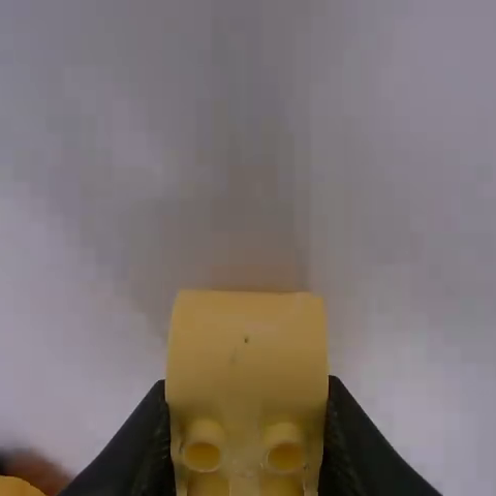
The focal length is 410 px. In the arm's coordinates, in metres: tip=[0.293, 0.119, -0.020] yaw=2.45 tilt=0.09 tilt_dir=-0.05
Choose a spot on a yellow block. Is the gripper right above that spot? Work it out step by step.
Yellow block: at (247, 357)
Going straight down, the gripper lands at: (249, 401)
Offset right in the image ~ 0.000 m
Offset up in the image ~ 0.020 m
Image right, in the arm's axes = (cos(yaw), sin(yaw)) = (cos(2.45), sin(2.45)) = (-0.770, 0.638)
Image up, in the arm's axes = (-sin(yaw), cos(yaw)) = (-0.638, -0.770)
Move = offset right * image right + offset up * image up = 0.000 * (-0.770, 0.638) + 0.020 * (-0.638, -0.770) = (-0.013, -0.015) m
New position = tip + move = (0.293, 0.119) + (-0.013, -0.015) = (0.280, 0.104) m
Length of the move = sqrt((-0.013)**2 + (-0.015)**2) = 0.01985 m
Lined up (within 0.02 m)? 0.01985 < 0.02, so yes
